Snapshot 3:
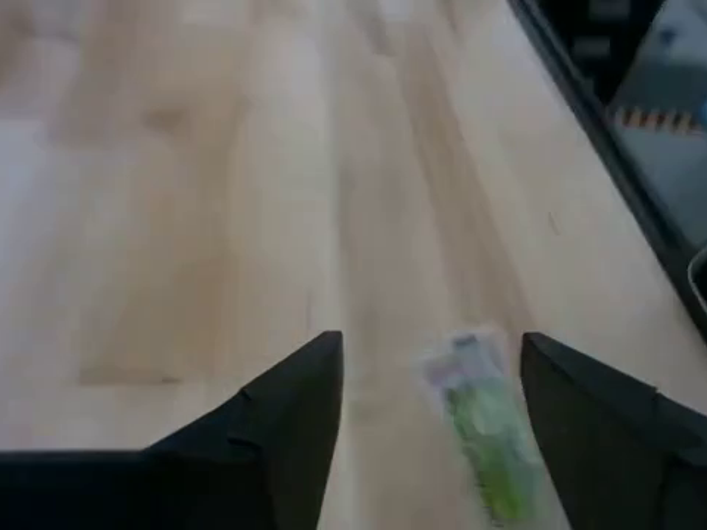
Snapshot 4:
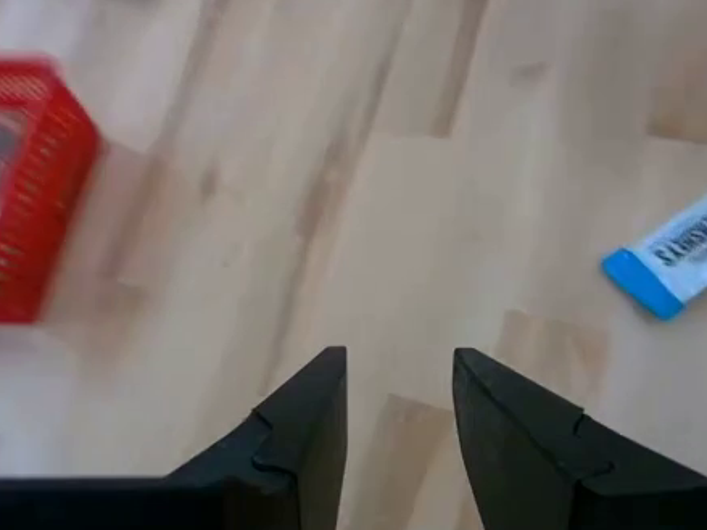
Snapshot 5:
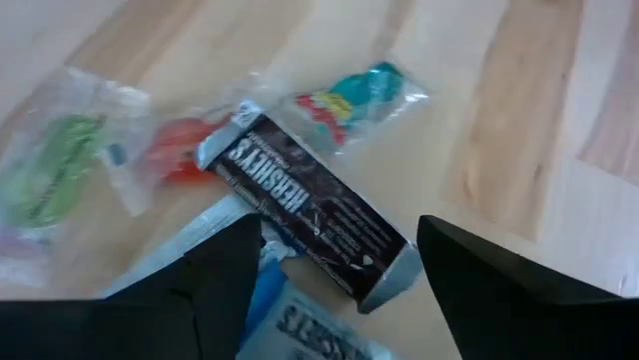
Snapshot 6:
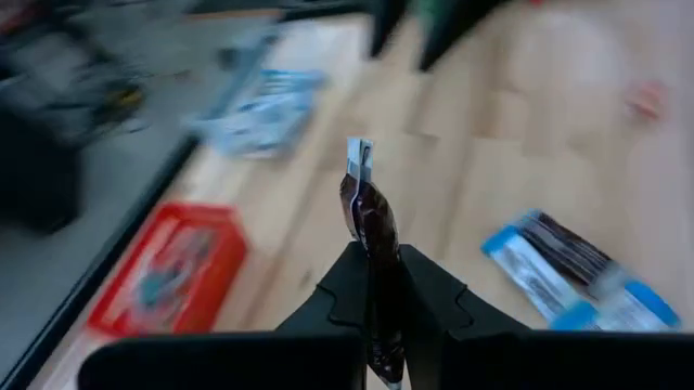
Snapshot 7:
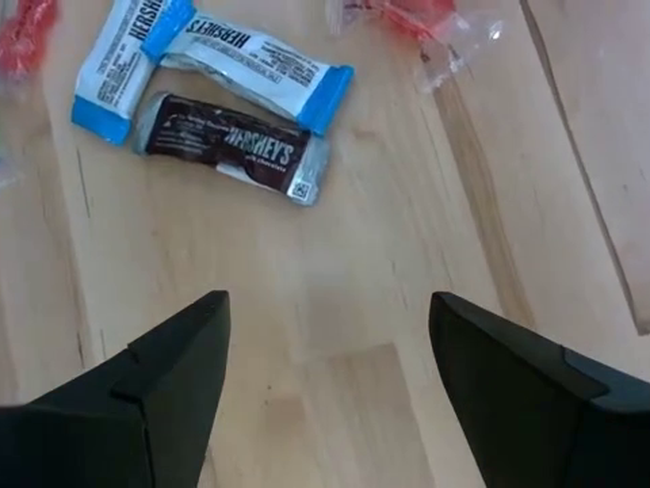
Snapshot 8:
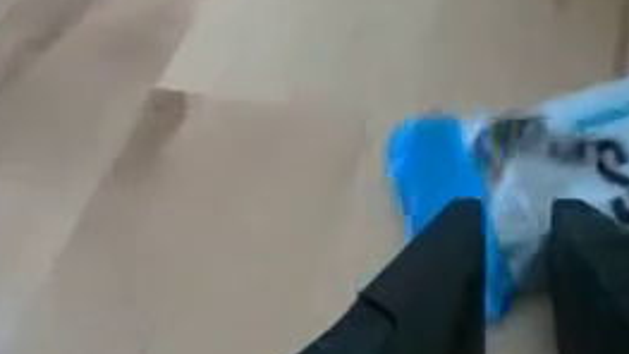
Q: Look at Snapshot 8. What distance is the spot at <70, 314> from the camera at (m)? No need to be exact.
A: The z-distance from the camera to the spot at <70, 314> is 0.13 meters.
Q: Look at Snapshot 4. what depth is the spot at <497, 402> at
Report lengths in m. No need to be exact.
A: The spot at <497, 402> lies at roughly 0.08 meters from the camera.
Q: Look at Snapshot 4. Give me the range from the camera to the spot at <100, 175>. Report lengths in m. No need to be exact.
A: The spot at <100, 175> sits 0.32 meters from the camera.
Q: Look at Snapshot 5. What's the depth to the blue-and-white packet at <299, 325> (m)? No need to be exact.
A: In camera coordinates, the blue-and-white packet at <299, 325> has a depth of 0.09 meters.
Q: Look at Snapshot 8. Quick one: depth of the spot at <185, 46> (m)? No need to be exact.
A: The z-distance from the camera to the spot at <185, 46> is 0.16 meters.
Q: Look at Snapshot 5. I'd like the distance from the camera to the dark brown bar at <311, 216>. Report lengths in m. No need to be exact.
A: The distance between the lens and the dark brown bar at <311, 216> is 0.10 meters.
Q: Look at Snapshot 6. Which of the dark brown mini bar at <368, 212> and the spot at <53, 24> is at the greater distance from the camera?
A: Ranking the dark brown mini bar at <368, 212> and the spot at <53, 24> by depth, the farther comes out as the spot at <53, 24>.
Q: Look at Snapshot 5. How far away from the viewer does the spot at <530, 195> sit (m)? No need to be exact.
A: The spot at <530, 195> has a depth from the camera of 0.13 meters.
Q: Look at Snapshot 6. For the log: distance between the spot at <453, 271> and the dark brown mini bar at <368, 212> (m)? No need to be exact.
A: Between the spot at <453, 271> and the dark brown mini bar at <368, 212>, the distance is 0.24 meters.
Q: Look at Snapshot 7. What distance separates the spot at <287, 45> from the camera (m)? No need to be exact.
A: In camera coordinates, the spot at <287, 45> has a depth of 0.19 meters.
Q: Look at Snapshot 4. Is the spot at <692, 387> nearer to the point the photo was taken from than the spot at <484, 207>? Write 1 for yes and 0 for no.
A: 1
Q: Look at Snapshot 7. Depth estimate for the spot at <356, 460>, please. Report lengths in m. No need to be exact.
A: The distance between the lens and the spot at <356, 460> is 0.18 meters.
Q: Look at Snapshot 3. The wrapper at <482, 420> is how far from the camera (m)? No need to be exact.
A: The camera's distance to the wrapper at <482, 420> comes out to 0.15 meters.
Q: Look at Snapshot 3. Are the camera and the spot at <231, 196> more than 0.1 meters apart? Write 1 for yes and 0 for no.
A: 1
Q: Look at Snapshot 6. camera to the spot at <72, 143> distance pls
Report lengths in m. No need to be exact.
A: The estimated depth of the spot at <72, 143> from the camera is 2.56 meters.
